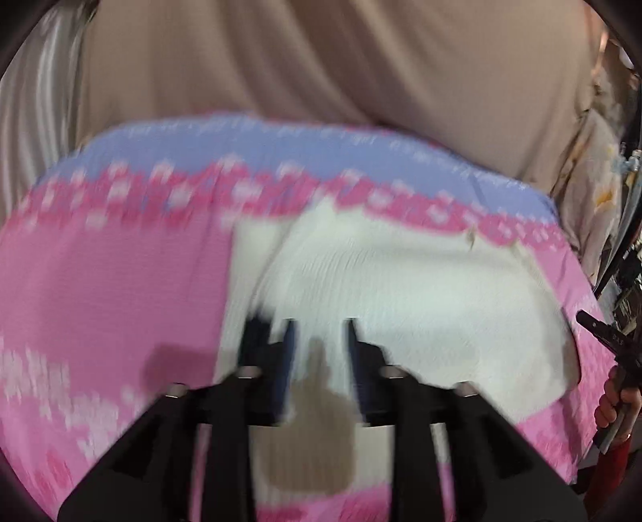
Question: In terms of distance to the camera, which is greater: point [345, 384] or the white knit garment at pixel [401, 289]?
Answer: the white knit garment at pixel [401, 289]

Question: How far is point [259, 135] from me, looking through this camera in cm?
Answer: 36.7 centimeters

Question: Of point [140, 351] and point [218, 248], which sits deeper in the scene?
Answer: point [218, 248]

